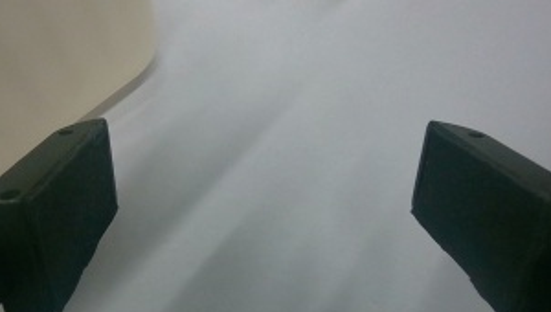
Please report the distance between the lens and the spot at column 215, row 68. In centimetres, please.
Around 17.4 cm

Determine whether the spot at column 520, row 76 is positioned farther from the camera than the spot at column 289, row 177. Write 1 for yes and 0 for no.
1

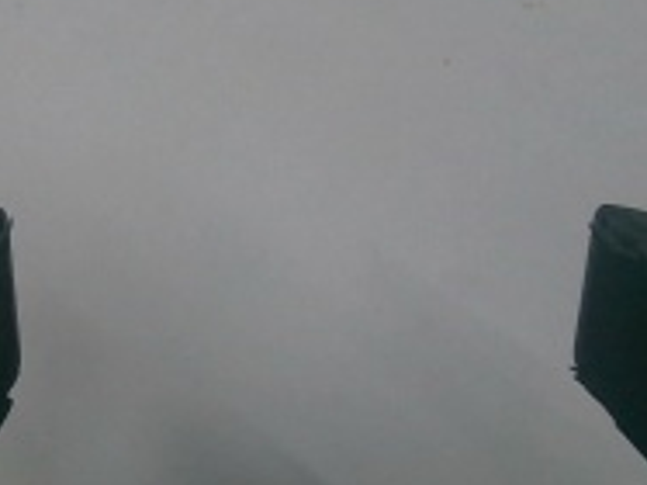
Please report the distance between the lens and the spot at column 409, row 136. In centimetres, please.
Around 18.5 cm

Determine whether the spot at column 271, row 19 is positioned farther from the camera than the spot at column 57, row 400. Write 1 for yes and 0 for no.
1

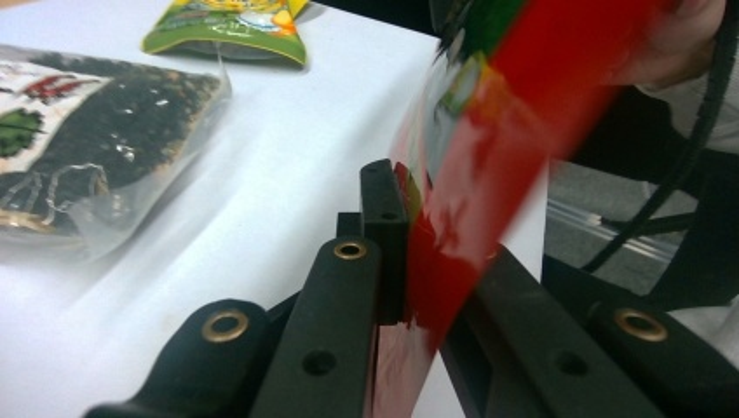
Please report the distance between the lens and the spot at column 243, row 349. In centimetres, please.
Around 5.6 cm

Determine whether the spot at column 114, row 289 is positioned farther from the camera than the spot at column 375, row 208. Write 1 for yes and 0 for no.
1

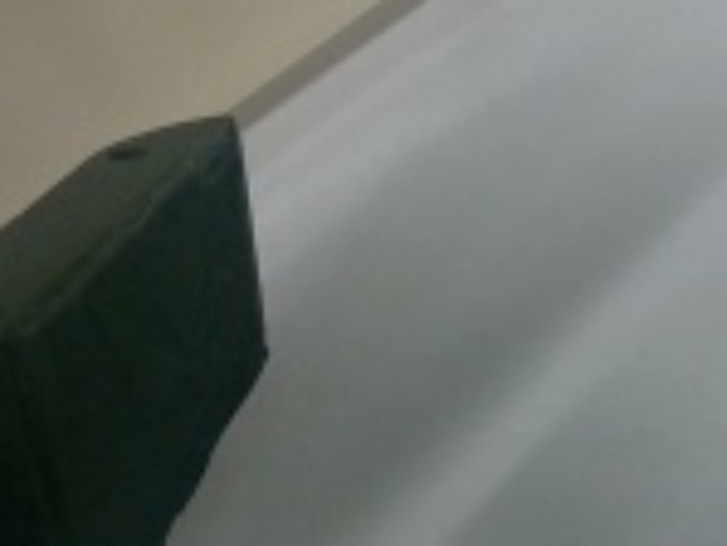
Please report the distance between the lens and the spot at column 500, row 70. In centimetres, please.
Around 15.9 cm

Determine whether the spot at column 490, row 333 is positioned farther from the camera than the spot at column 436, row 80. Write 1 for yes and 0 for no.
0

